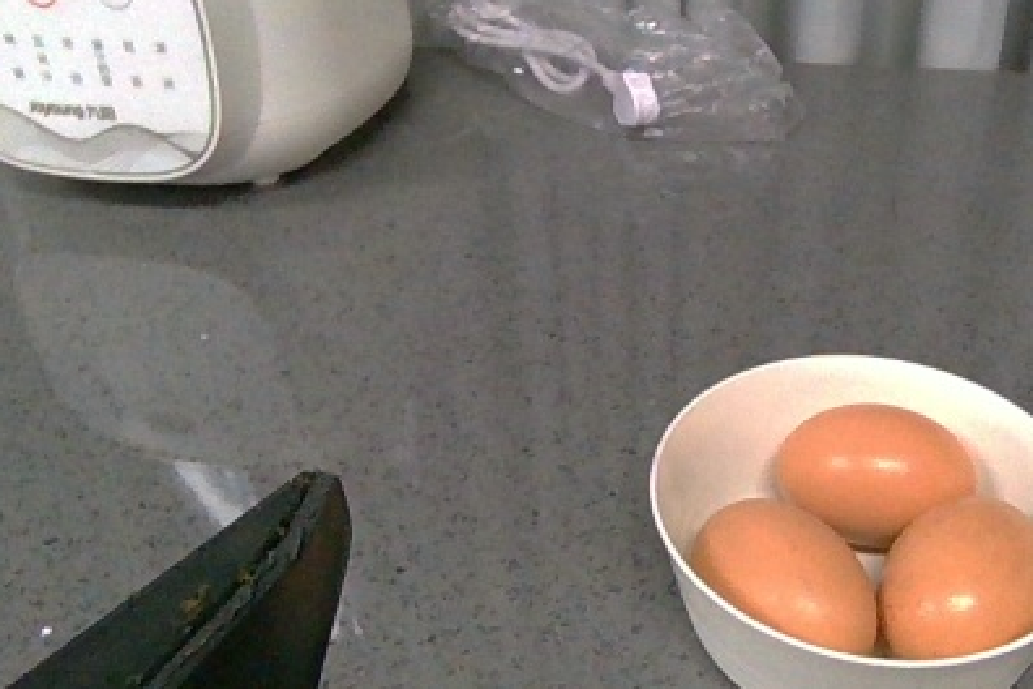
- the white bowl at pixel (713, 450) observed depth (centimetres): 31.1
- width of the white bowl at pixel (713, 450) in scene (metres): 0.115
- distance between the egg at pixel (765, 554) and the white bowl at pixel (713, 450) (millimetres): 52
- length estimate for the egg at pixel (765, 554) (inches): 2.0
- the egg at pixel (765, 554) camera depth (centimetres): 26.4
